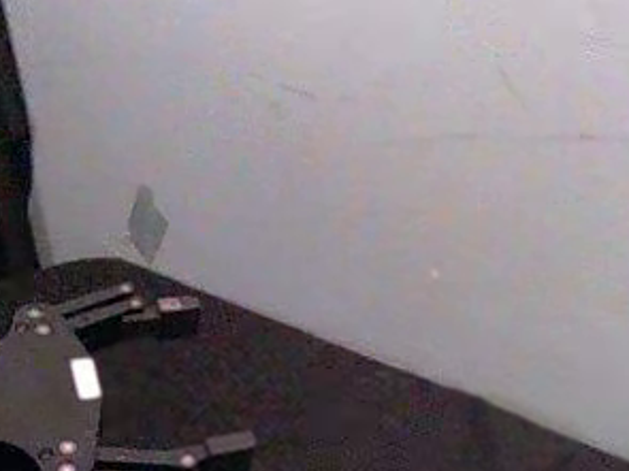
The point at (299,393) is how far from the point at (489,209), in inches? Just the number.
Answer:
6.9
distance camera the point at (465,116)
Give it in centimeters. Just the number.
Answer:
50.2
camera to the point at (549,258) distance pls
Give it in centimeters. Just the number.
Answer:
48.4
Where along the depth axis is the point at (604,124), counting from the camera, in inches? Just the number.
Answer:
17.4
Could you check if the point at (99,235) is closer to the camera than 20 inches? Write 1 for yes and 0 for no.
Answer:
0
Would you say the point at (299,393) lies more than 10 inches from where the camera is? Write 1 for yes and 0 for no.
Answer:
1
